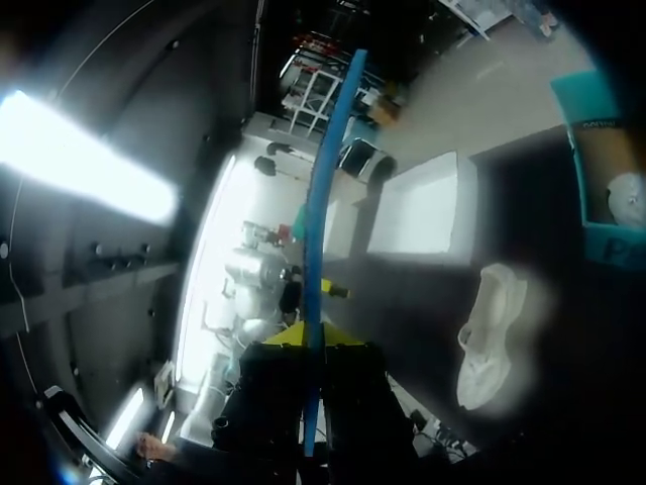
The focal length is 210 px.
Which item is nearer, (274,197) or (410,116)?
(410,116)

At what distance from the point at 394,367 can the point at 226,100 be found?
4.923 meters

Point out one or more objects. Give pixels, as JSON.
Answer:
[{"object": "insole", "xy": [317, 202]}]

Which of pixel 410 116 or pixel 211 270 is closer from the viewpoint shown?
pixel 410 116

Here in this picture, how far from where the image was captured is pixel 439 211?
1.870 feet

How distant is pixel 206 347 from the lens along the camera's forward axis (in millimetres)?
4171

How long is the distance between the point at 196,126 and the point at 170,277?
337.9cm

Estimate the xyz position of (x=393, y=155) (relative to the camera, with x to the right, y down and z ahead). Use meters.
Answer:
(1.025, -1.180, 2.545)

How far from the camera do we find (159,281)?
4.022 m

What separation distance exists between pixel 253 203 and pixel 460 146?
400.4 cm

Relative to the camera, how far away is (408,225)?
711 mm

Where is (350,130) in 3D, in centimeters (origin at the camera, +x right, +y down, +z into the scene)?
(58.6, -191.8, 324.3)

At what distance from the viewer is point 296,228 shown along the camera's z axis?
6.615ft

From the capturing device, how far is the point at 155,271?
3176 mm

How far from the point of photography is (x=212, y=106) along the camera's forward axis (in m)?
3.263

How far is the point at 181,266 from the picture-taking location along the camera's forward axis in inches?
163.42

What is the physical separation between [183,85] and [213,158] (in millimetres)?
2169

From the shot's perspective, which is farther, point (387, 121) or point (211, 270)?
point (211, 270)
